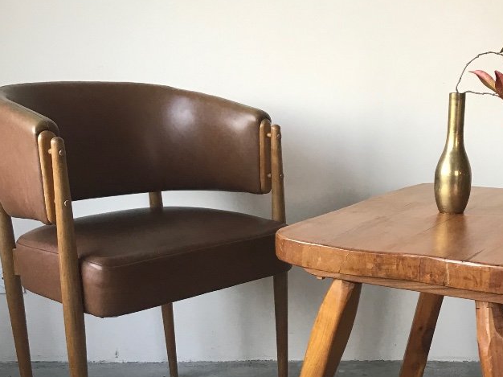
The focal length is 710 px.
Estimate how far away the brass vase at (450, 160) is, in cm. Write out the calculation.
Endpoints: (452, 92), (452, 215)
True size ~ 22.2 cm
Apparent size = 215 - 92 = 123 px
Distance from the camera = focal length * true size / apparent size = 710 * 22.2 / 123 = 128.1 cm
